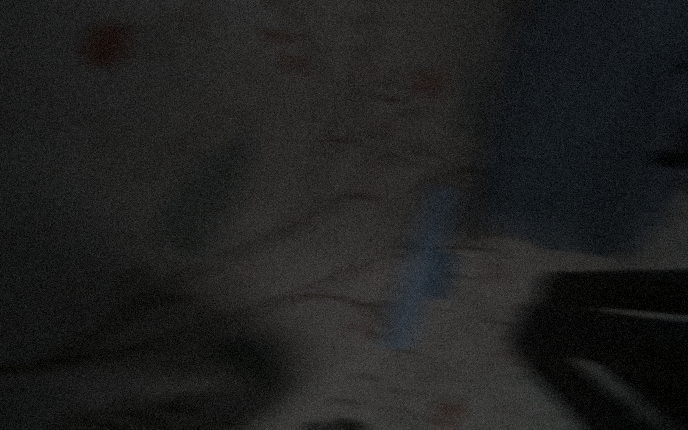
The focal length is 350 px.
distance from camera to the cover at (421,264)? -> approx. 12.5 cm
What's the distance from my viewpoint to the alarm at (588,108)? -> approx. 10.6 cm
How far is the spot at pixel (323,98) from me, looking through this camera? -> approx. 8.8 cm
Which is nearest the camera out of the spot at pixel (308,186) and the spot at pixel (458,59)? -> the spot at pixel (308,186)
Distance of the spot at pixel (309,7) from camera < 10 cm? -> yes
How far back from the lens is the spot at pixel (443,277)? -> approx. 13.0 cm
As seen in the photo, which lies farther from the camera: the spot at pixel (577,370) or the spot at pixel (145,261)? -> the spot at pixel (577,370)
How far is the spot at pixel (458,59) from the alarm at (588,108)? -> approx. 3.9 cm
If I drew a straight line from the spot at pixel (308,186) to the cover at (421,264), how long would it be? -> approx. 5.5 cm
